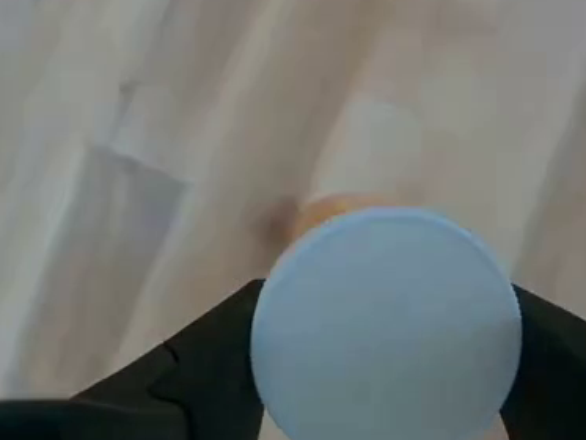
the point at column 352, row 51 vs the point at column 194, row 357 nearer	the point at column 194, row 357
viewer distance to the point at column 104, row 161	0.196 metres
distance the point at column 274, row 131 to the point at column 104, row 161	0.065 metres
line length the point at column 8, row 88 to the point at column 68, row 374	0.109 metres
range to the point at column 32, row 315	0.194 metres
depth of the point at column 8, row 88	0.195 metres
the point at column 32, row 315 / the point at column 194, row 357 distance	0.149 metres
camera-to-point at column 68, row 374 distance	0.194 metres
